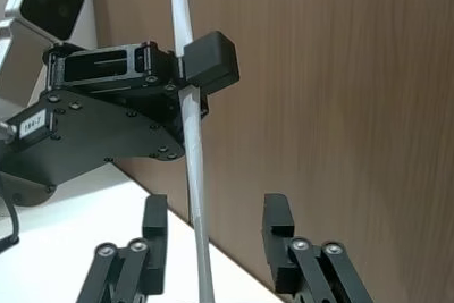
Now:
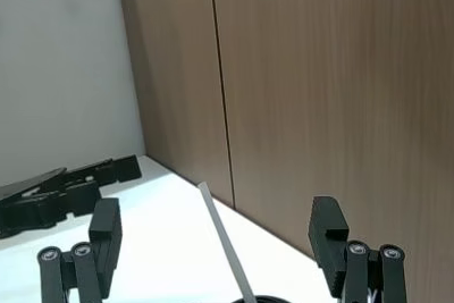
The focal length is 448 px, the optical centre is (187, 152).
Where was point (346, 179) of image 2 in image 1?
[298, 205]
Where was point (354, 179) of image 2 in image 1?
[305, 206]
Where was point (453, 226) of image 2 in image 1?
[396, 262]
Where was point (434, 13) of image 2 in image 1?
[389, 48]
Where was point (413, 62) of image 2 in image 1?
[367, 95]
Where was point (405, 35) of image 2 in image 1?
[361, 67]
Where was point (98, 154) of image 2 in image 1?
hidden
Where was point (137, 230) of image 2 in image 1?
[89, 239]
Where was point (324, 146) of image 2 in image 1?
[278, 170]
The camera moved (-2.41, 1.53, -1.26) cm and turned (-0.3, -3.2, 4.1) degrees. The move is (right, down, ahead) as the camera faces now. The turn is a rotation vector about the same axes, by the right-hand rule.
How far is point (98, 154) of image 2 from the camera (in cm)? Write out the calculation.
Same point in image 1: hidden, so can't triangulate
Estimated depth ≈ 98.7 cm
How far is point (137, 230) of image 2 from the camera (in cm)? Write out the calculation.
Same point in image 1: (89, 239)
Lens distortion: small
With the camera's turn undone = (89, 239) rotated by (0.3, 3.2, -4.1) degrees = (121, 242)
Parallax in x = 121 - 137 = -16 px
Pixels from centre = 121 - 187 = -66 px
Depth = (focal length * move right - pixels from centre * move ahead) / parallax = (448 * (-2.41) - (-66) * (-1.26)) / (-16) = (-1079.68 - 83.16) / (-16) = -1162.84 / (-16) = 72.7 cm
